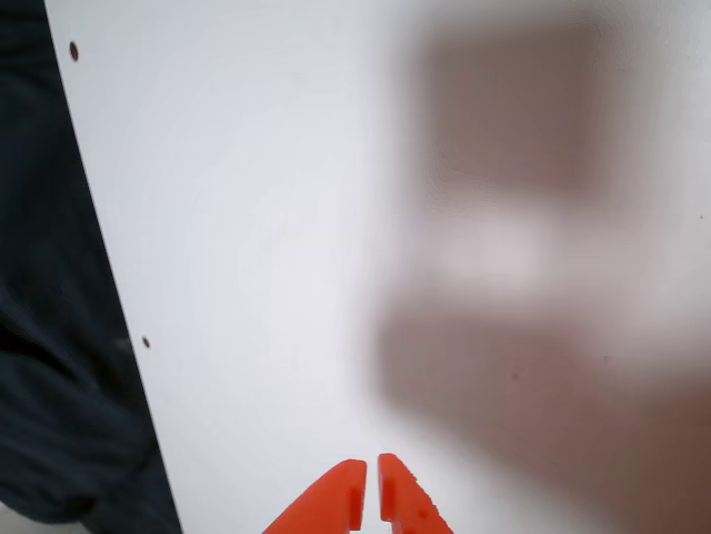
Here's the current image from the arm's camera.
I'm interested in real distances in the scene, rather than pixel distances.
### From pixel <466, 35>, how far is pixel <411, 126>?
1.7 centimeters

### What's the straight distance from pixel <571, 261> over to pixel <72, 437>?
34.2 centimeters

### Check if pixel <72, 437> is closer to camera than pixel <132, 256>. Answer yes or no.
no

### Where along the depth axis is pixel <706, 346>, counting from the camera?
6.2 centimeters

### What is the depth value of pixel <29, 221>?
21.6 centimeters

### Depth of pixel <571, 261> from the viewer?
6.8 centimeters

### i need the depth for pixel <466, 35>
6.5 centimeters

